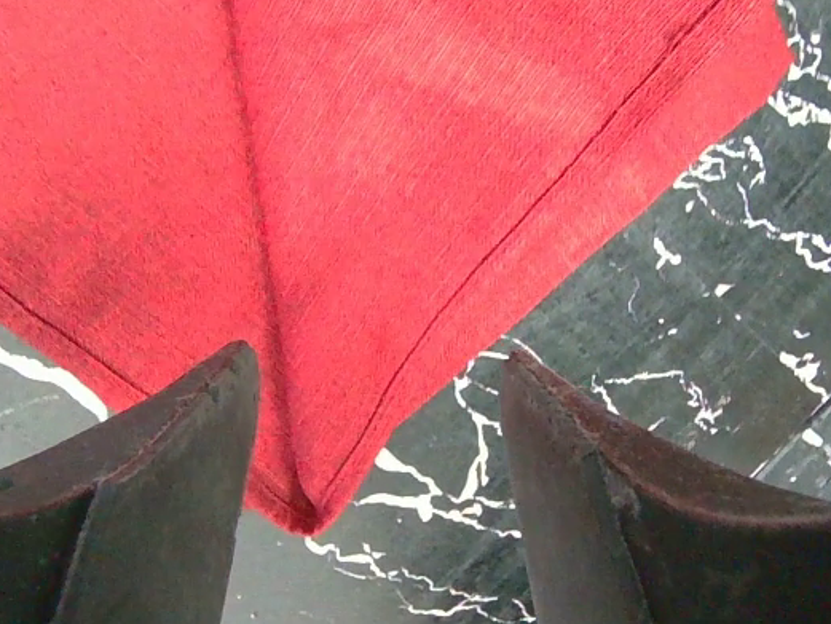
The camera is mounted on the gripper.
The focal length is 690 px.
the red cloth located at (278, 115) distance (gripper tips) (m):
0.083
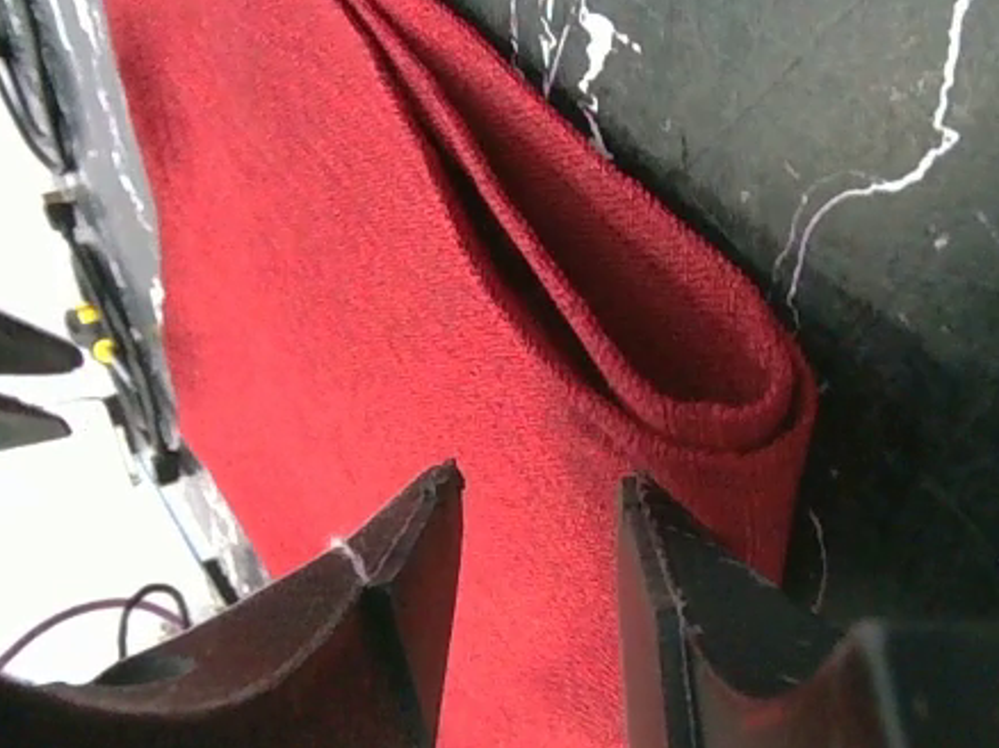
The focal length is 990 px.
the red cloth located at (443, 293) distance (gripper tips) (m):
0.046
